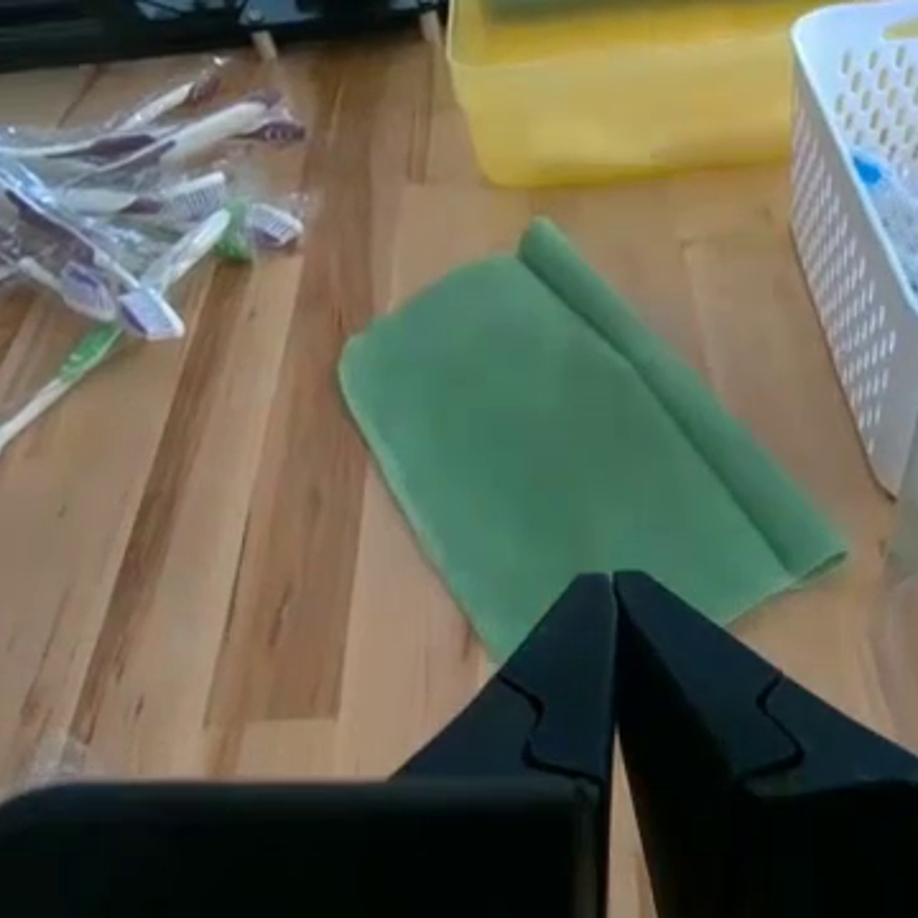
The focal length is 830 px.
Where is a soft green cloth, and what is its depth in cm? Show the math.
Position in the image: (569, 462)
Edge pixels: (430, 552), (700, 382)
Apparent span = √((700 - 430)² + (552 - 382)²) = 319 px
Actual span ≈ 11.4 cm
Depth = focal length × actual span / apparent span = 830 × 11.4 / 319 = 29.7 cm
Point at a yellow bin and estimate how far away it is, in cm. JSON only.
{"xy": [620, 90], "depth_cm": 36.8}
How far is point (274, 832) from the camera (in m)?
0.03
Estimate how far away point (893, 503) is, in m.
0.28
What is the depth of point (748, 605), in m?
0.26
